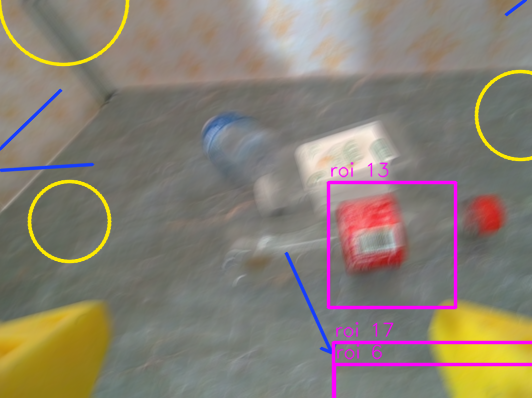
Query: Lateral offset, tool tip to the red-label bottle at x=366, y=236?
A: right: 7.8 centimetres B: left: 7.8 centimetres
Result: A
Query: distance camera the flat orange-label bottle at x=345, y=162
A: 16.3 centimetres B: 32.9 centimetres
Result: B
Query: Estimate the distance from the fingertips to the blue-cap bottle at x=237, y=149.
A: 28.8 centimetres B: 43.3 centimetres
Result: A
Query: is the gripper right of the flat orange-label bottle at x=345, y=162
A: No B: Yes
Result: A
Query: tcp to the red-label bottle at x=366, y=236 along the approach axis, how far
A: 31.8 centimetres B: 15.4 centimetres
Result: B
